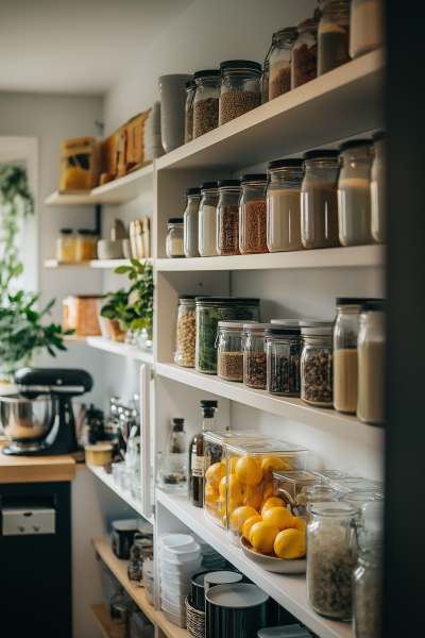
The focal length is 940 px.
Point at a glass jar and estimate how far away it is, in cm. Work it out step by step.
Pixel: (371, 363)
Endpoints: (370, 422), (372, 301)
Size in the image = √((372 − 370)² + (422 − 301)²) = 121 px
Actual size ≈ 20.4 cm
Distance = focal length × actual size ÷ size in the image = 940 × 20.4 ÷ 121 = 158.5 cm
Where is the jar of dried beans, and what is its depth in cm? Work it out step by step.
Pixel: (253, 214)
Endpoints: (252, 252), (253, 174)
Size in the image = √((253 − 252)² + (252 − 174)²) = 78 px
Actual size ≈ 16.7 cm
Distance = focal length × actual size ÷ size in the image = 940 × 16.7 ÷ 78 = 201.3 cm
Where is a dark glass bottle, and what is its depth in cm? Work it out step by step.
Pixel: (200, 453)
Endpoints: (192, 504), (208, 401)
Size in the image = √((208 − 192)² + (504 − 401)²) = 104 px
Actual size ≈ 26.5 cm
Distance = focal length × actual size ÷ size in the image = 940 × 26.5 ÷ 104 = 239.5 cm
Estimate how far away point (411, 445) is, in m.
1.019
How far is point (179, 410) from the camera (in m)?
2.594
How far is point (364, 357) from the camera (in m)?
1.593
